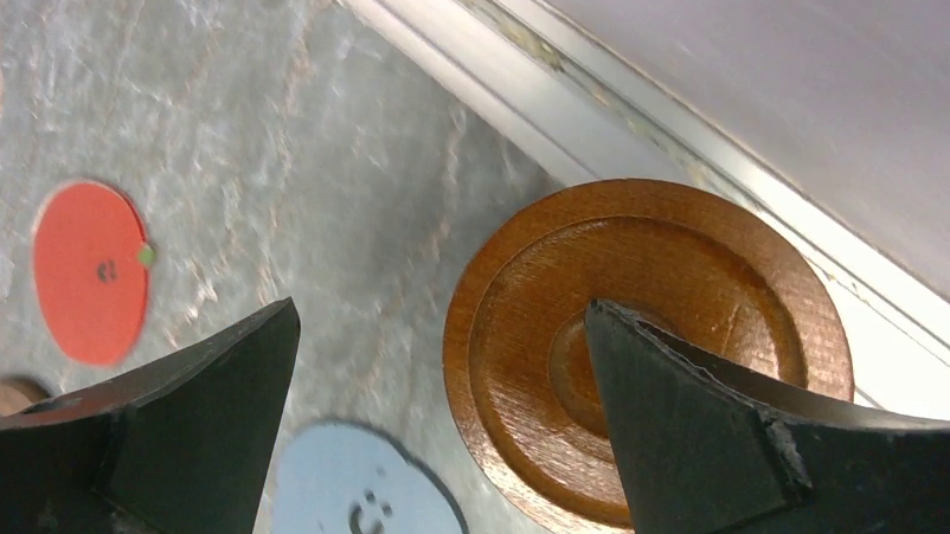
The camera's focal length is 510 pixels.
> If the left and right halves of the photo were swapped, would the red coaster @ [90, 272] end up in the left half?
No.
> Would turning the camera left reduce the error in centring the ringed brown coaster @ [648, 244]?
No.
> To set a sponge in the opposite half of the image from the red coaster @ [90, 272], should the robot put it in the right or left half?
Right.
